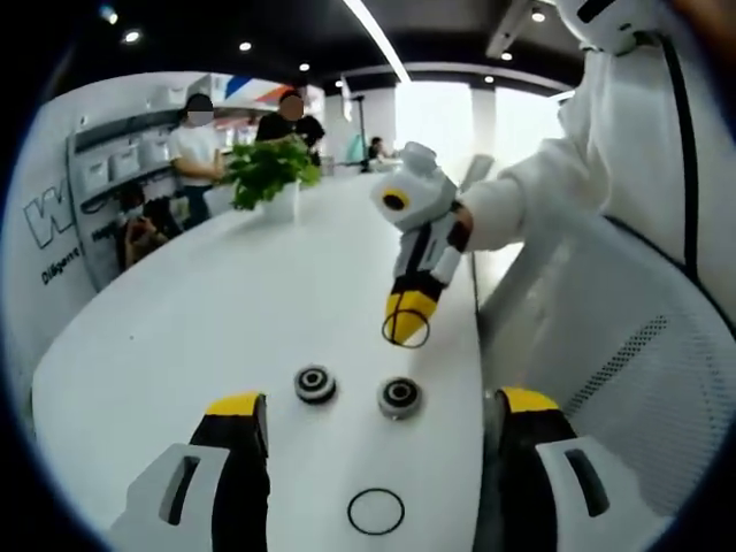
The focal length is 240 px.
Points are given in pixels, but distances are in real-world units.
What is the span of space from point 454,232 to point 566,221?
13.9 centimetres

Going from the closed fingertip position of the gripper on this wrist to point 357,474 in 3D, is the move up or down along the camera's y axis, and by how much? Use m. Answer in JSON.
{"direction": "down", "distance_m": 0.101}

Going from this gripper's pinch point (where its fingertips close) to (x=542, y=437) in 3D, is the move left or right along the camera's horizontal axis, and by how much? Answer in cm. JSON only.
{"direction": "right", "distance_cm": 5.6}

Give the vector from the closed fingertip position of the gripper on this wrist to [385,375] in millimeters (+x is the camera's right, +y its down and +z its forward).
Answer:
(7, 42, 132)

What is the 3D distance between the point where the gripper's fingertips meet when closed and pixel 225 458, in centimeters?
8.2

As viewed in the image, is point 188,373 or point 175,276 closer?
point 188,373

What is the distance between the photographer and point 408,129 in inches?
166.09

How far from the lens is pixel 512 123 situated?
351.7 cm

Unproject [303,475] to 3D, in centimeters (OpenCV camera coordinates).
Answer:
(-6.2, 16.4, 15.2)

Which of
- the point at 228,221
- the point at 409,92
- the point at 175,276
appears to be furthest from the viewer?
the point at 409,92

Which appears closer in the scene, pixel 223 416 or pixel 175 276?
pixel 223 416

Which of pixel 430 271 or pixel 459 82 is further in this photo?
pixel 459 82

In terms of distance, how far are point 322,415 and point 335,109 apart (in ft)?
17.635

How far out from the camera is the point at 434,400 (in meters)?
0.216

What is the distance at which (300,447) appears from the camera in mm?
176

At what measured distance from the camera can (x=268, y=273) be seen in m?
0.463

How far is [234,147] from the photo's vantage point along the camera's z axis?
62.4 centimetres

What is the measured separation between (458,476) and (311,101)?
493.9cm

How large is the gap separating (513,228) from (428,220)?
4.79 inches

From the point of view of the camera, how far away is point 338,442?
0.183 metres

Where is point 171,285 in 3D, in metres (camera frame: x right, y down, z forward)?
(-0.507, 0.010, 0.450)

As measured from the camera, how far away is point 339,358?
27.2 cm

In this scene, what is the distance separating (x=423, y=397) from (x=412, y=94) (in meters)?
5.359

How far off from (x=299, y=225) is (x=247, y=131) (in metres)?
2.620

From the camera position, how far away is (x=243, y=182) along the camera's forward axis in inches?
26.33

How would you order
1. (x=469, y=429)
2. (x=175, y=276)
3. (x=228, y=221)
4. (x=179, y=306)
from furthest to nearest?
(x=228, y=221)
(x=175, y=276)
(x=179, y=306)
(x=469, y=429)

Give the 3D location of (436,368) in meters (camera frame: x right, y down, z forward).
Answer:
(0.066, 0.095, 0.250)
